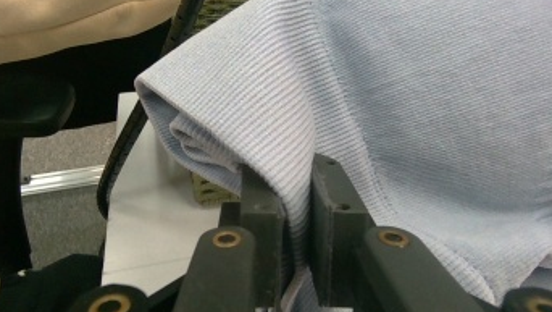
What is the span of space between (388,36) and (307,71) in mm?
41

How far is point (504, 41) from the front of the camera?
0.154 meters

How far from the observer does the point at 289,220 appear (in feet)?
0.313

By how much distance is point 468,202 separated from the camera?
165mm

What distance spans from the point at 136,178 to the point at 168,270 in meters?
0.107

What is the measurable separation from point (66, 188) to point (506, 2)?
1.308m

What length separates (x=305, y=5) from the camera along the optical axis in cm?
13.7

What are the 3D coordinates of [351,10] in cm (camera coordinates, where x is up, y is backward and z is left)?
(6.0, -14.7, -3.1)

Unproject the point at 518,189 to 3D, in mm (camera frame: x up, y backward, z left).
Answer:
(-15, -164, -110)

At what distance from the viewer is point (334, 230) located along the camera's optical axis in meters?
0.082

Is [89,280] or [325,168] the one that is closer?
[325,168]

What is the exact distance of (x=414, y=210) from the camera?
0.158 meters

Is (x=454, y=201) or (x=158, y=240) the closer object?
(x=454, y=201)

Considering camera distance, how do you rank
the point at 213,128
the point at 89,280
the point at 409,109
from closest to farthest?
the point at 213,128
the point at 409,109
the point at 89,280

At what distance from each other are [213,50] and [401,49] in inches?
3.02

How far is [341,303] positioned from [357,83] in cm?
9.1

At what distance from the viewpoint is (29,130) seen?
11.54 inches

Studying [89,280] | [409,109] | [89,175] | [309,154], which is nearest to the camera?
[309,154]

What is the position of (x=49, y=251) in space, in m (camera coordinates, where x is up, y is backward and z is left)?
(-0.281, -0.986, 0.668)

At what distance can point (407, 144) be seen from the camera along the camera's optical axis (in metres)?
0.152

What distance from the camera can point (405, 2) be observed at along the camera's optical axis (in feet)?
0.507

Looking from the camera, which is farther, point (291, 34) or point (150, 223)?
point (150, 223)

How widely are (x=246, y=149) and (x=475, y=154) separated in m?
0.109
